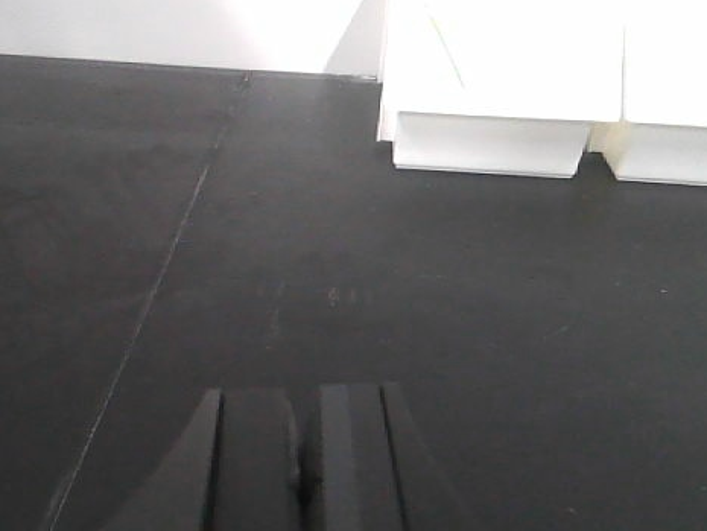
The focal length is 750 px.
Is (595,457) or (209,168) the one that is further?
(209,168)

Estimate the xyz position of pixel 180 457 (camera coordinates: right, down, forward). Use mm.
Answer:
(-22, 24, 94)

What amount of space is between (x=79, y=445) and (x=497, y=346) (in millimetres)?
207

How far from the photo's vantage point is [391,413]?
4.13 inches

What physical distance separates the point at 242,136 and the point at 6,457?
340 mm

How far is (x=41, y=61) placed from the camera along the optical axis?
2.247 ft

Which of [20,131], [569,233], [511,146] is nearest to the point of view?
[569,233]

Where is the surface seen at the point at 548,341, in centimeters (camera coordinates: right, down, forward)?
(9.9, 3.9, 39.5)

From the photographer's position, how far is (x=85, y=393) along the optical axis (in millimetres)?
334

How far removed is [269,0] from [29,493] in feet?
1.720

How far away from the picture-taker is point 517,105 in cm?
50.6

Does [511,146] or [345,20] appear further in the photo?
[345,20]

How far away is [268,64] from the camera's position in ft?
2.360

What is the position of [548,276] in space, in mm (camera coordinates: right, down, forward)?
(113, 6, 446)

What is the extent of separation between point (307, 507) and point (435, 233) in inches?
15.61

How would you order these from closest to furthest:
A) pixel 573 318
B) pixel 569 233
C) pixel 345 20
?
pixel 573 318 < pixel 569 233 < pixel 345 20

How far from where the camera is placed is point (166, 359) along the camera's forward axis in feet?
1.174

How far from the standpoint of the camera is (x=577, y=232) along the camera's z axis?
0.490 meters

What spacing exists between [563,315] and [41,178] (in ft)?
1.136

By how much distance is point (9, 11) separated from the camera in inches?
27.31

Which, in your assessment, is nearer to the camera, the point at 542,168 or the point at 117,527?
the point at 117,527

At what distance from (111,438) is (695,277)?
34.1cm

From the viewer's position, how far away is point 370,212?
495 mm
